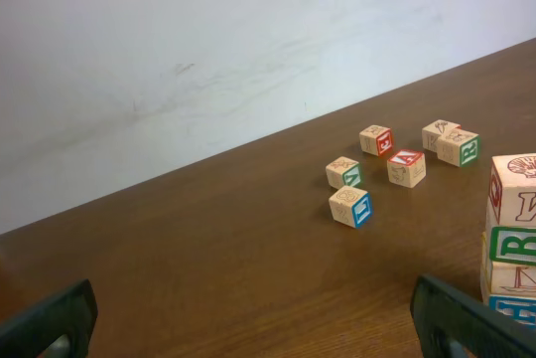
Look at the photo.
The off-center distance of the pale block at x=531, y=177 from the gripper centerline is 147 millimeters to the right.
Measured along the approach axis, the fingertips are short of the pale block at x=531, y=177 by 82 millimeters.
